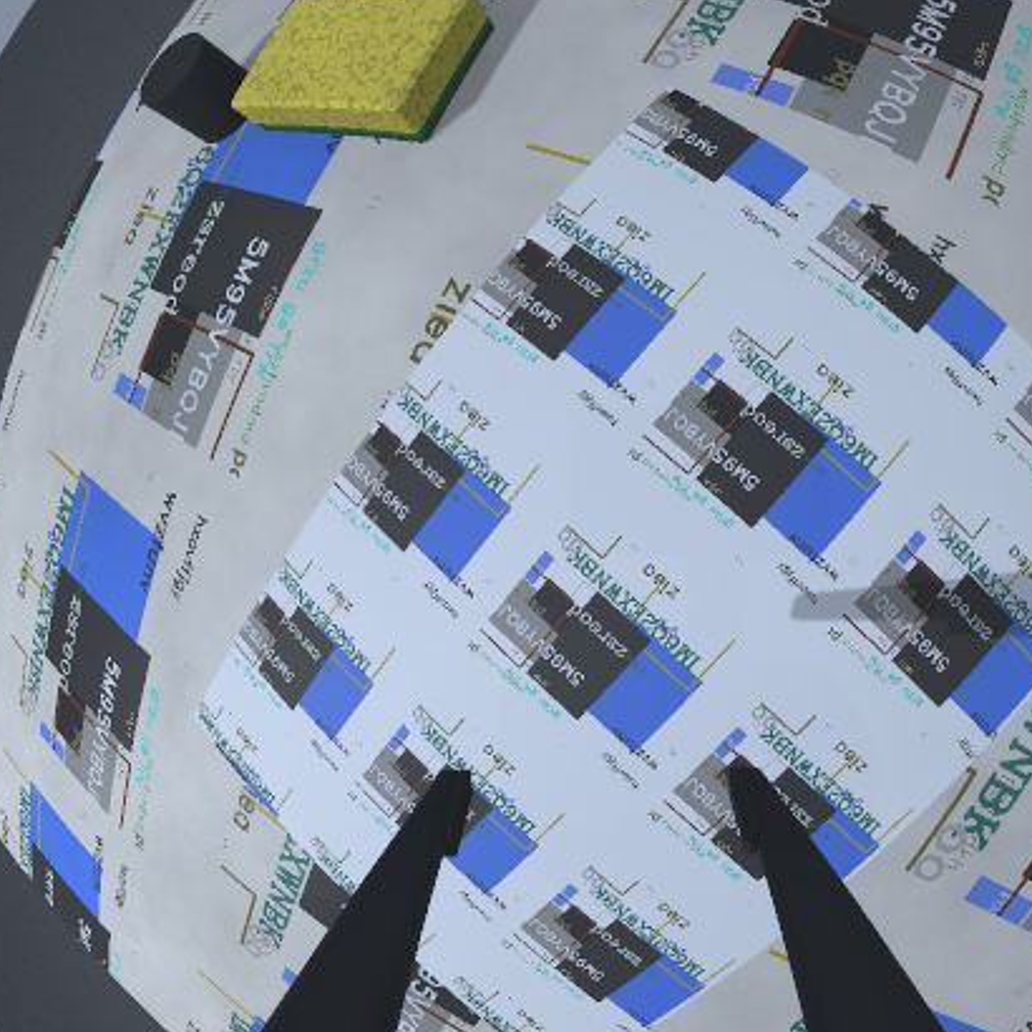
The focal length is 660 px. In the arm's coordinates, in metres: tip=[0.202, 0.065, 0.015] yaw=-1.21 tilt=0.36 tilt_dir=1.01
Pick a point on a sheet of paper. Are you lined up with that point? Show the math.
Sheet of paper: at (673, 577)
Where the gripper would land: (653, 694)
Gap right in the picture ≈ 0.005 m
Gap up in the picture ≈ 0.033 m
Picture right, in the arm's axes = (cos(yaw), sin(yaw)) = (cos(-1.21), sin(-1.21)) = (0.353, -0.936)
Picture up, in the arm's axes = (-sin(yaw), cos(yaw)) = (0.936, 0.353)
Move = gap right * picture right + gap up * picture up = 0.005 * (0.353, -0.936) + 0.033 * (0.936, 0.353) = (0.033, 0.007) m
Goal = tip + move = (0.202, 0.065) + (0.033, 0.007) = (0.235, 0.072) m
Distance to move = sqrt(0.033^2 + 0.007^2) = 0.034 m
Lined up (within 0.02 m)? 0.034 >= 0.02, so no
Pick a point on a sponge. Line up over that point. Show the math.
Sponge: at (366, 64)
Where the gripper would land: (653, 694)
Gap right in the picture ≈ -0.092 m
Gap up in the picture ≈ 0.217 m
Picture right, in the arm's axes = (cos(yaw), sin(yaw)) = (cos(-1.21), sin(-1.21)) = (0.353, -0.936)
Picture up, in the arm's axes = (-sin(yaw), cos(yaw)) = (0.936, 0.353)
Move = gap right * picture right + gap up * picture up = -0.092 * (0.353, -0.936) + 0.217 * (0.936, 0.353) = (0.171, 0.163) m
Goal = tip + move = (0.202, 0.065) + (0.171, 0.163) = (0.373, 0.228) m
Distance to move = sqrt(0.171^2 + 0.163^2) = 0.236 m
Lined up before moving (within 0.02 m)? 0.236 >= 0.02, so no
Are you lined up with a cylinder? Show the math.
Cylinder: at (195, 89)
Where the gripper would land: (653, 694)
Gap right in the picture ≈ -0.176 m
Gap up in the picture ≈ 0.236 m
Picture right, in the arm's axes = (cos(yaw), sin(yaw)) = (cos(-1.21), sin(-1.21)) = (0.353, -0.936)
Picture up, in the arm's axes = (-sin(yaw), cos(yaw)) = (0.936, 0.353)
Move = gap right * picture right + gap up * picture up = -0.176 * (0.353, -0.936) + 0.236 * (0.936, 0.353) = (0.159, 0.248) m
Goal = tip + move = (0.202, 0.065) + (0.159, 0.248) = (0.361, 0.313) m
Distance to move = sqrt(0.159^2 + 0.248^2) = 0.295 m
Lined up (within 0.02 m)? 0.295 >= 0.02, so no
